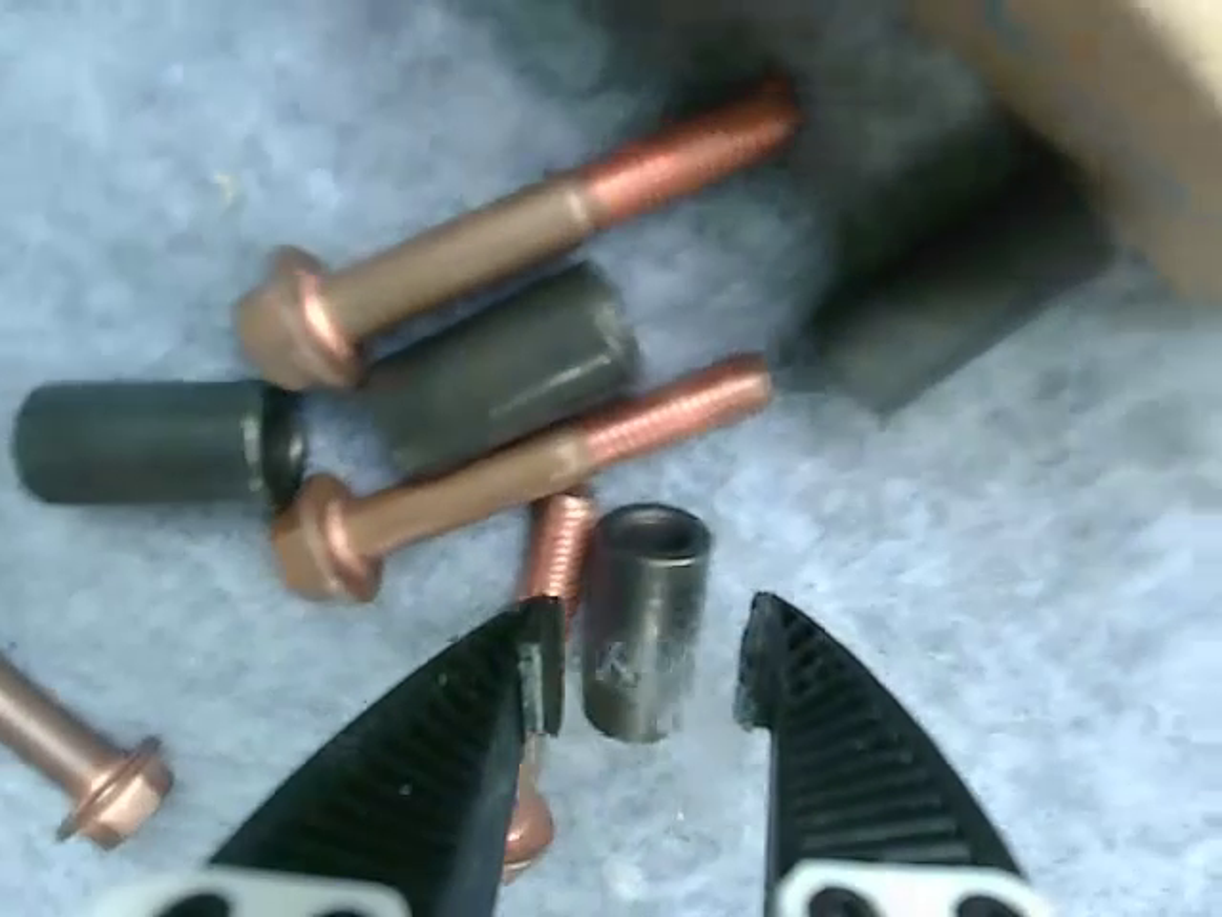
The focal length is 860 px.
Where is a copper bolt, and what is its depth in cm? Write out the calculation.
Pixel: (308, 319)
Endpoints: (244, 342), (724, 177)
Size in the image = √((724 - 244)² + (342 - 177)²) = 508 px
Actual size ≈ 6.4 cm
Distance = focal length × actual size / size in the image = 860 × 6.4 / 508 = 10.8 cm
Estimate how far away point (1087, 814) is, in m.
0.160
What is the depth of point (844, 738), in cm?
9.6
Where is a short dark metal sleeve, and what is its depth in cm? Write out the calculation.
Pixel: (652, 549)
Endpoints: (626, 741), (656, 506)
Size in the image = √((656 - 626)² + (741 - 506)²) = 237 px
Actual size ≈ 3.7 cm
Distance = focal length × actual size / size in the image = 860 × 3.7 / 237 = 13.4 cm
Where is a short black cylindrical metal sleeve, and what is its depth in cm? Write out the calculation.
Pixel: (545, 354)
Endpoints: (382, 436), (623, 315)
Size in the image = √((623 - 382)² + (436 - 315)²) = 270 px
Actual size ≈ 3.6 cm
Distance = focal length × actual size / size in the image = 860 × 3.6 / 270 = 11.5 cm
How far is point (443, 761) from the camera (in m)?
0.092
